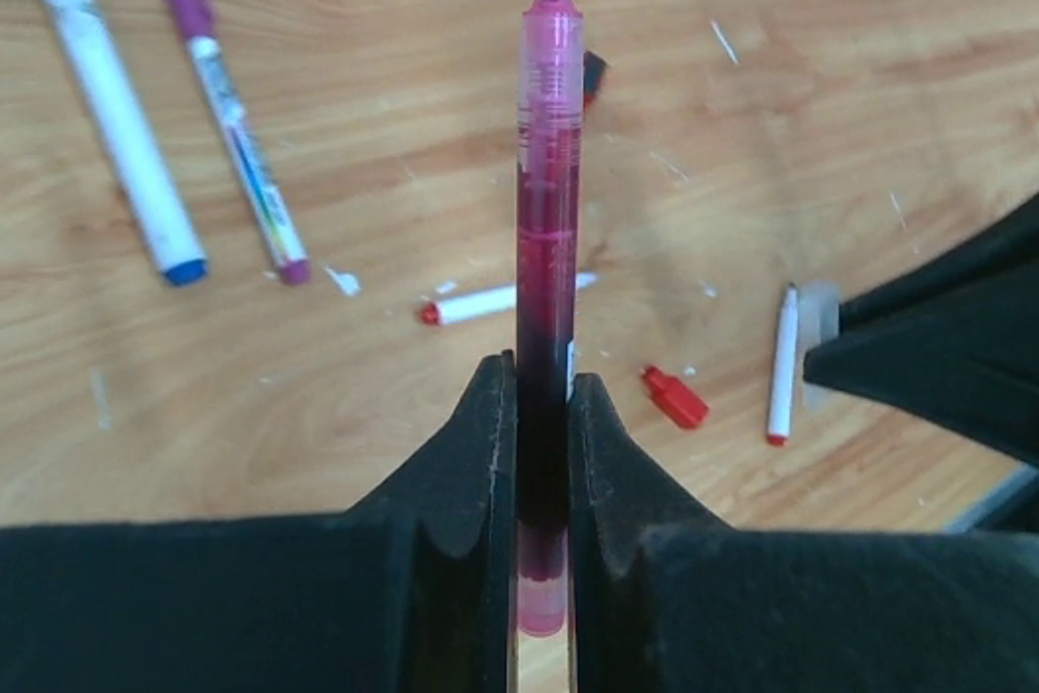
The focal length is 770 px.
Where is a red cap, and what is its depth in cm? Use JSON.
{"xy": [676, 399], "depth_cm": 34.8}
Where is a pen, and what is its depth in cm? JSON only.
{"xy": [87, 40], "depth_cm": 26.7}
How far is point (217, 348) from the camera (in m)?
0.278
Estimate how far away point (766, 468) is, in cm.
37.6
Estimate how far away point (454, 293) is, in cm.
32.3
